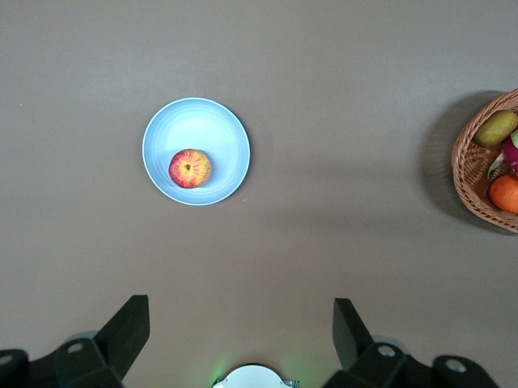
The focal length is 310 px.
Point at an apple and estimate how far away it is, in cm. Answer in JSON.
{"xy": [189, 167], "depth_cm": 54.8}
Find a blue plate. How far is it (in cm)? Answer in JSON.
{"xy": [200, 124], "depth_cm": 58.6}
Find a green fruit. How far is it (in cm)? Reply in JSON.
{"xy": [503, 121], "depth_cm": 52.6}
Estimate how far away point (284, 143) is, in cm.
60.1
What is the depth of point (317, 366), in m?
0.719
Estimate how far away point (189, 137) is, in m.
0.592
